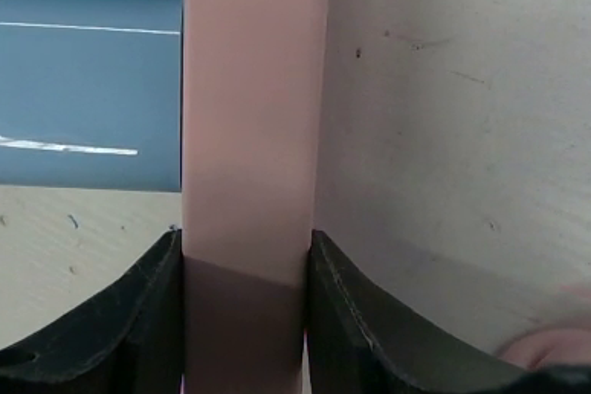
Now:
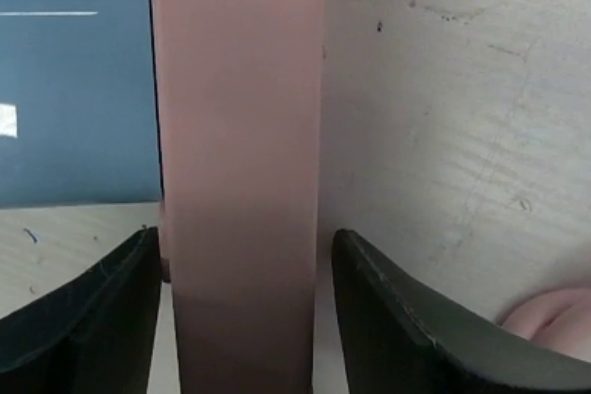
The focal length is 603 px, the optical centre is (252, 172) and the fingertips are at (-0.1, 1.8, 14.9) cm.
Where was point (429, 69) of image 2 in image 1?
[402, 93]
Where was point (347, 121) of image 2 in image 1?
[331, 136]
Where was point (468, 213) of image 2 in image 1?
[441, 230]
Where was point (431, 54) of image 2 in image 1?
[403, 79]
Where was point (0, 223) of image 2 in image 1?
[51, 208]
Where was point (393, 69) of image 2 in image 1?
[370, 91]
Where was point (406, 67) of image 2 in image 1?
[382, 90]
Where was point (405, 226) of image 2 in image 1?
[382, 238]
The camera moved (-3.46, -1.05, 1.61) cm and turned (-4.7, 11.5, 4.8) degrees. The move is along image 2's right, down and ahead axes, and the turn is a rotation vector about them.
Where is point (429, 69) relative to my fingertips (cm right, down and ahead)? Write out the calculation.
Same point in image 1: (402, 93)
Lens distortion: small
Without the rotation = (402, 93) rotated by (4.7, -11.5, -4.8) degrees = (270, 38)
Parallax in x = 270 - 429 = -159 px
Pixels from centre = 270 - 252 = 18 px
Depth = (focal length · move right - pixels from centre · move ahead) / parallax = (603 · (-3.46) - 18 · 1.61) / (-159) = (-2086.38 - 28.98) / (-159) = -2115.36 / (-159) = 13.3 cm
Right of the camera = (x - centre x) · depth / focal length = (429 - 252) · 13.3 / 603 = 3.9 cm
Down from the camera = (y - centre y) · depth / focal length = (69 - 172) · 13.3 / 603 = -2.3 cm
From the fingertips = (right, down, depth) - fingertips = (3.9, -2.3, 13.3) - (-0.1, 1.8, 14.9) = (4.0, -4.1, -1.6) cm
Between the fingers? no
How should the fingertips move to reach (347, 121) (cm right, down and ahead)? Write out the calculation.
Same point in image 1: (331, 136)
Lens distortion: small
Without the rotation = (331, 136) rotated by (4.7, -11.5, -4.8) degrees = (204, 85)
Parallax in x = 204 - 347 = -143 px
Pixels from centre = 204 - 252 = -48 px
Depth = (focal length · move right - pixels from centre · move ahead) / parallax = (603 · (-3.46) - (-48) · 1.61) / (-143) = (-2086.38 - (-77.28)) / (-143) = -2009.1 / (-143) = 14.0 cm
Right of the camera = (x - centre x) · depth / focal length = (347 - 252) · 14.0 / 603 = 2.2 cm
Down from the camera = (y - centre y) · depth / focal length = (121 - 172) · 14.0 / 603 = -1.2 cm
From the fingertips = (right, down, depth) - fingertips = (2.2, -1.2, 14.0) - (-0.1, 1.8, 14.9) = (2.3, -3.0, -0.9) cm
Between the fingers? no
